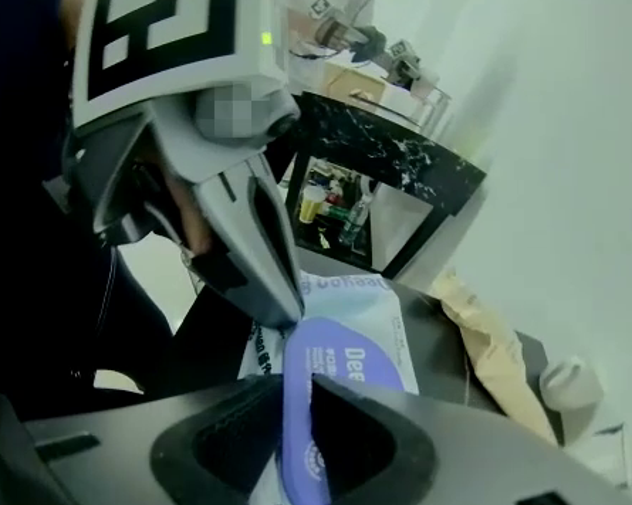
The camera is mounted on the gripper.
- depth of pixel (257, 366)
- It's 116 millimetres away.
- Estimate how far from the lens pixel (470, 358) is.
- Approximately 168 millimetres.
- Distance of pixel (372, 368) relative to pixel (257, 366)?
- I get 75 millimetres.
- From pixel (450, 203), how far is pixel (421, 348)?
- ~505 millimetres
